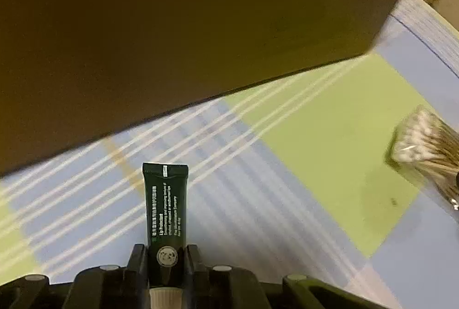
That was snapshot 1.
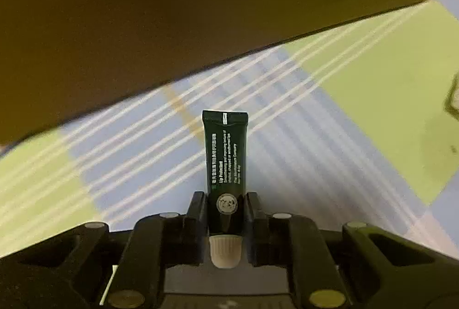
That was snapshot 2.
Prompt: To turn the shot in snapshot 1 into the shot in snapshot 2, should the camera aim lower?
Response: yes

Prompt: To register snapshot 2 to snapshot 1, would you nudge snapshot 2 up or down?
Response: down

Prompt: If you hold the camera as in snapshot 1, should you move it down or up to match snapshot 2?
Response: down

